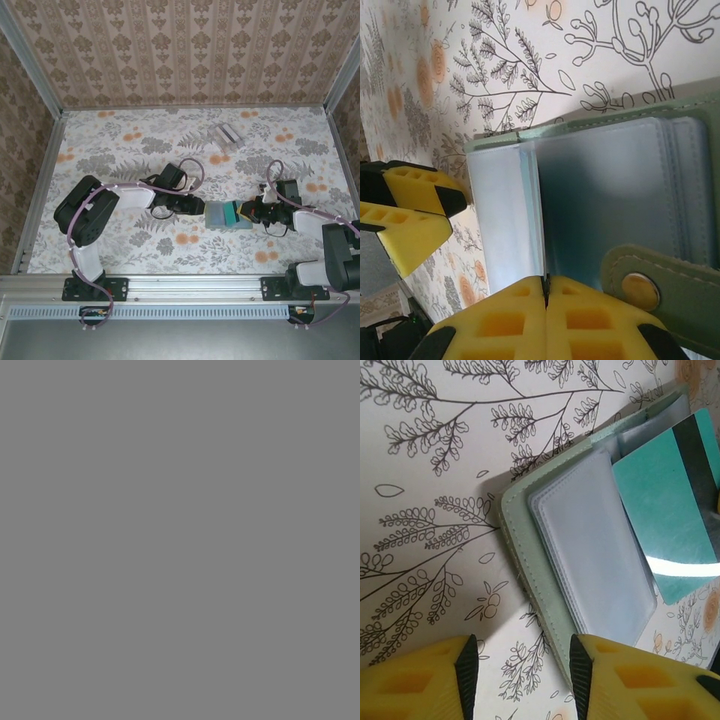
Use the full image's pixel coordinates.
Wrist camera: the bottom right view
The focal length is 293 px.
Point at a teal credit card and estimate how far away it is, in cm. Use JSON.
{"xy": [674, 503], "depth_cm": 14.0}
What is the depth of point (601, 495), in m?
0.12
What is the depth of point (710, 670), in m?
0.28
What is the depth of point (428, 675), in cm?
7.0
